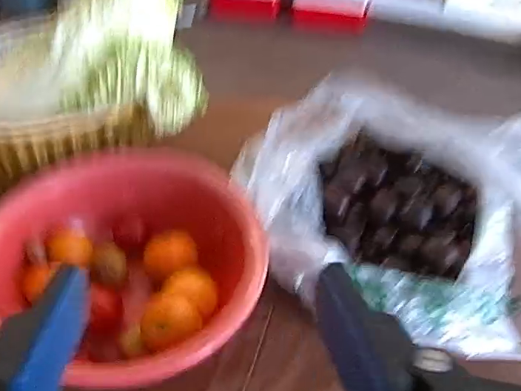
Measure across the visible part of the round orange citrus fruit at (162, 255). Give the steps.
Physical size ≈ 3.9 cm
Edge pixels: (144, 265), (193, 240)
Size in the image = √((193 - 144)² + (265 - 240)²) = 55 px
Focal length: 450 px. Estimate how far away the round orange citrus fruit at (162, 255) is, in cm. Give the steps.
Depth = focal length · physical size / size in the image = 450 · 3.9 / 55 = 31.9 cm
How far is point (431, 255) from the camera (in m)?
0.285
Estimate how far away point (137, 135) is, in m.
0.414
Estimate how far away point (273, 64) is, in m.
1.697
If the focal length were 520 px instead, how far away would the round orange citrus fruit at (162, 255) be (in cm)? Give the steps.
Depth = focal length · physical size / size in the image = 520 · 3.9 / 55 = 36.9 cm
